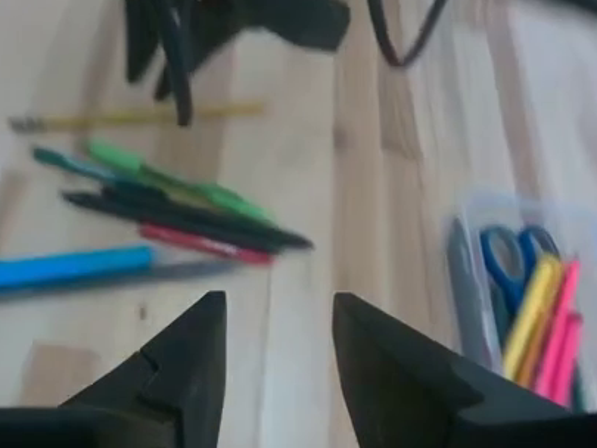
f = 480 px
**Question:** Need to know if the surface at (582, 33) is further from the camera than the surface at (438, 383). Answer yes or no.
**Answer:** Yes

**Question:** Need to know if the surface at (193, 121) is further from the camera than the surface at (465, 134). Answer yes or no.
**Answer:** No

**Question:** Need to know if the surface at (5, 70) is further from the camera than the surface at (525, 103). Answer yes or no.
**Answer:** No

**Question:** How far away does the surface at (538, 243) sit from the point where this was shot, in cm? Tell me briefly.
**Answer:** Roughly 40.4 cm from the viewpoint.

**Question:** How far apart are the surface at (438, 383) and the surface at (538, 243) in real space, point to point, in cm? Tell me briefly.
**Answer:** Just about 37.7 cm.

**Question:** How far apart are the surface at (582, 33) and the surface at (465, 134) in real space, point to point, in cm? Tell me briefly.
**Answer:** Estimated: 28.3 cm.

